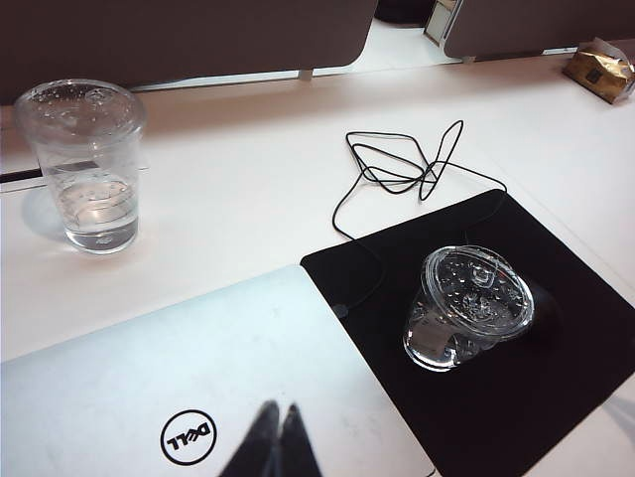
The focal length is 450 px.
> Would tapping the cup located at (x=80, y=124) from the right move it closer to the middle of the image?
no
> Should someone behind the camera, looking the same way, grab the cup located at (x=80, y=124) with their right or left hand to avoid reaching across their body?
left
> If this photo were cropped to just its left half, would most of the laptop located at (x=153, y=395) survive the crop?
yes
